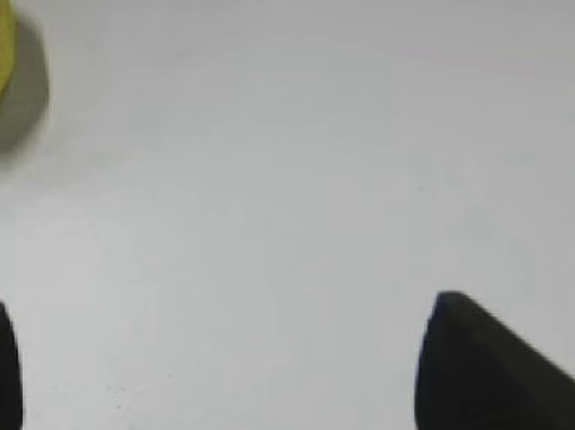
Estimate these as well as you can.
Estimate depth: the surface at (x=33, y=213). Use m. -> 0.358
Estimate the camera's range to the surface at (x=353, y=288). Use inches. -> 13.2
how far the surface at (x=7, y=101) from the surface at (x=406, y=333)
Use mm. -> 218
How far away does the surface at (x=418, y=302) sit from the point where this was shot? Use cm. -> 33.1
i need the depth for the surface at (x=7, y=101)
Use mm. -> 380
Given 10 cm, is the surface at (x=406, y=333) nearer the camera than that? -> No.
